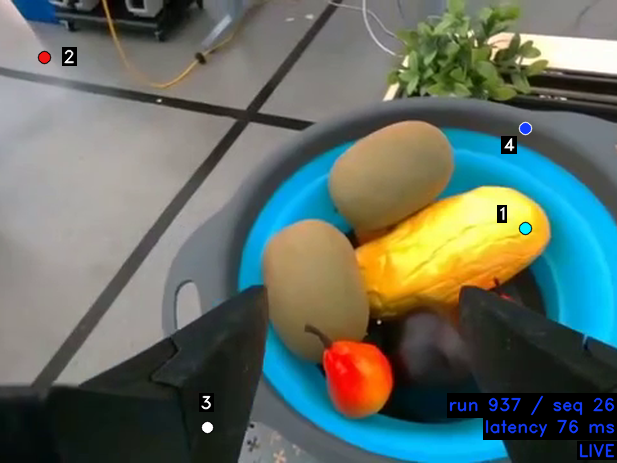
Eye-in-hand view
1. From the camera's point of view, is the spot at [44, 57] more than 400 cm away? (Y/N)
N
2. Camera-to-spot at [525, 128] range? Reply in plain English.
The depth is 21.8 cm.
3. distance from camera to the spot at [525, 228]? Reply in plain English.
It's about 20.7 cm away.
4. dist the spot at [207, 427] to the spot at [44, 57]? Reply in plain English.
Looks like 336.2 cm.
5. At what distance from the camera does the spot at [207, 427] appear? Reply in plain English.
I'd say 6.9 cm.
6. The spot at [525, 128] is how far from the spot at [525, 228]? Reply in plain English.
roughly 5.5 cm
